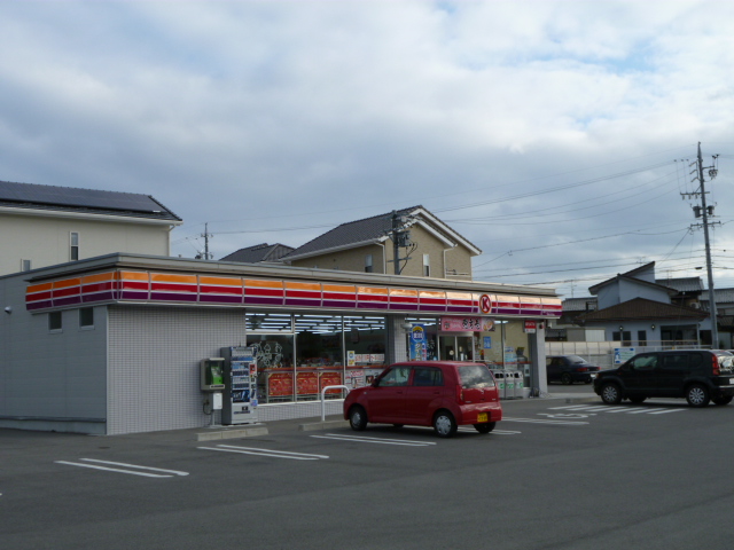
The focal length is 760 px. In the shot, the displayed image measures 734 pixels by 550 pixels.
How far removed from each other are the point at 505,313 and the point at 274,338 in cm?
985

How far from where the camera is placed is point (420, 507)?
884 cm

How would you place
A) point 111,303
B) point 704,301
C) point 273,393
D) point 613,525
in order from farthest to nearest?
1. point 704,301
2. point 273,393
3. point 111,303
4. point 613,525

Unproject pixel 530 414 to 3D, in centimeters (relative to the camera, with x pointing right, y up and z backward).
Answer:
(457, -389, -2136)

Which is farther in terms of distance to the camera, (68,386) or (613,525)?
(68,386)

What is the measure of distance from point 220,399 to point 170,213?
1378 cm

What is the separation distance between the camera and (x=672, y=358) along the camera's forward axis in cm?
2297

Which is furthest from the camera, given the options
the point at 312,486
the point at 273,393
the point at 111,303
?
the point at 273,393

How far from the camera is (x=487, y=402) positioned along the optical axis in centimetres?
1627

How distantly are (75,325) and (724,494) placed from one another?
1490cm

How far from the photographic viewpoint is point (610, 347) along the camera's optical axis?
50031mm

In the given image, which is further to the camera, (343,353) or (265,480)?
(343,353)

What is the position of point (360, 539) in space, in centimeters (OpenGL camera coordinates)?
(-6, -251, -727)

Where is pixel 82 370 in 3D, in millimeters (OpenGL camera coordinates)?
(-6835, -2297, -18328)

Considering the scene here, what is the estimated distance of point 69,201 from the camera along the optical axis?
28.3 meters

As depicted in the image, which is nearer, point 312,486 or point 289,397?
point 312,486

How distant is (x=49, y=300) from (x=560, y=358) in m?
30.6

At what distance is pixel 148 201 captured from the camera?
1252 inches

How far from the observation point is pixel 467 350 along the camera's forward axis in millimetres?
27062

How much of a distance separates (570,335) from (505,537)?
54.2m

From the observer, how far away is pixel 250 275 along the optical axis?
19797 millimetres

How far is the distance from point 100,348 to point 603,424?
11996 mm

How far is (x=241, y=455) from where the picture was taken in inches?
546
